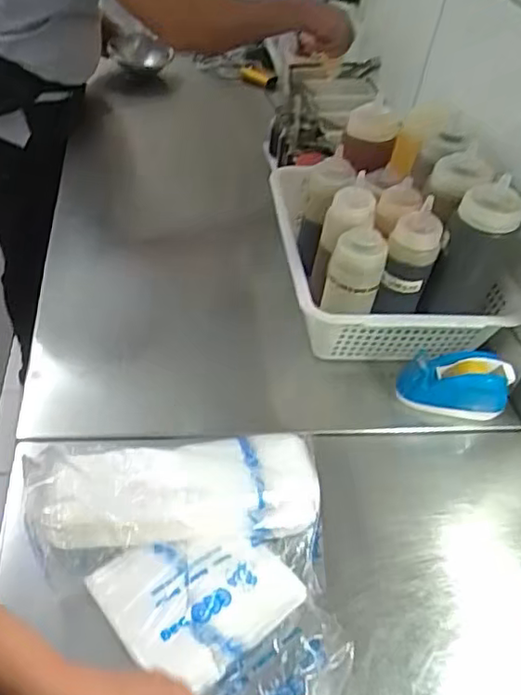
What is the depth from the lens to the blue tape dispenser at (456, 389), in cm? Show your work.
Edges: (399, 371), (510, 391)
Physical size parallel to the image plane: about 13.1 cm
Apparent size = sqrt((510 - 399)^2 + (391 - 371)^2) = 113 px
Focal length: about 610 px
Depth = focal length * physical size / apparent size = 610 * 13.1 / 113 = 70.7 cm
